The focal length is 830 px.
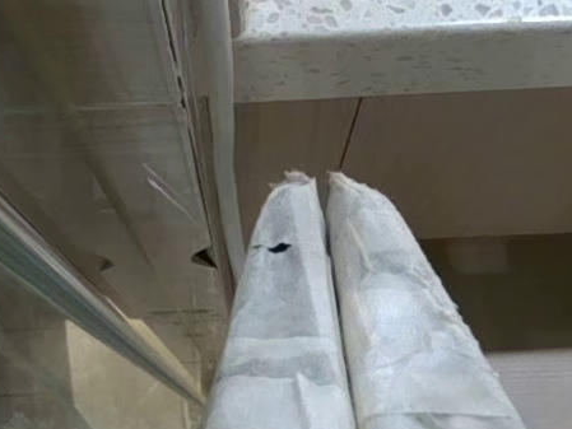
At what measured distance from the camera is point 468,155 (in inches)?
14.57

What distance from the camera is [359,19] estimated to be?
219 millimetres

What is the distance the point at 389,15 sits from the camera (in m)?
0.219

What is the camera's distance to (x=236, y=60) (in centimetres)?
22.2

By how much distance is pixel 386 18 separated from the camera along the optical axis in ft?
0.718

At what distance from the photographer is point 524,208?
470mm

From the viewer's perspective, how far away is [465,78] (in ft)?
0.783

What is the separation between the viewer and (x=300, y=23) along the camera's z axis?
217 mm

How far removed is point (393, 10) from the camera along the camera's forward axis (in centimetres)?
22.0
